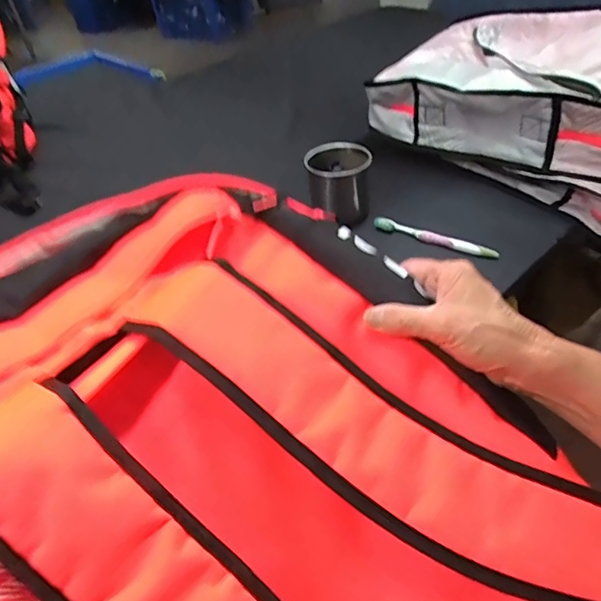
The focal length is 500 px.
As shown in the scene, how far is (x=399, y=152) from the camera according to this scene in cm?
92.7

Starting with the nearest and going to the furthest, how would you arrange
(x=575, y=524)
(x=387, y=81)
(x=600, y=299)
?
(x=575, y=524)
(x=387, y=81)
(x=600, y=299)

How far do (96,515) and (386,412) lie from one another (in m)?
0.190

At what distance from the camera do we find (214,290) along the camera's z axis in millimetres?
375

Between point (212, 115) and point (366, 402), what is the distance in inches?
46.73

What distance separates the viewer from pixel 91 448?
0.939 feet

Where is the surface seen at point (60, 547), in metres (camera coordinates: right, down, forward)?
(-0.128, 0.132, 0.266)

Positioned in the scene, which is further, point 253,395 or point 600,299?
point 600,299

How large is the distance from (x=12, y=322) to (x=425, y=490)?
314 mm

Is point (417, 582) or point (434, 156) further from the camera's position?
point (434, 156)

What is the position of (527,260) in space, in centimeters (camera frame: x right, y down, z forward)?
(35.5, -6.3, 77.8)

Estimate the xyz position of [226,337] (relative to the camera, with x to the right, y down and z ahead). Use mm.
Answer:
(-54, 27, 364)

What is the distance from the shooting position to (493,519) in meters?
0.320

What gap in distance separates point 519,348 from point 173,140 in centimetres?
128.2

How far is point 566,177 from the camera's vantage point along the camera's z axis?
0.745m

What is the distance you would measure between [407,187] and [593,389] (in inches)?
24.64

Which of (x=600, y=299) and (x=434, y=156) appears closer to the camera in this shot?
(x=434, y=156)

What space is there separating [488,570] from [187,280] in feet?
0.926

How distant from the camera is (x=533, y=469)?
1.108ft

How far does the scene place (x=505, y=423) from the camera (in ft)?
1.163

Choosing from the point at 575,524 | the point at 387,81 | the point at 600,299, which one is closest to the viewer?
the point at 575,524

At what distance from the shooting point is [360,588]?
1.116ft

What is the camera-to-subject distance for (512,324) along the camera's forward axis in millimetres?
346
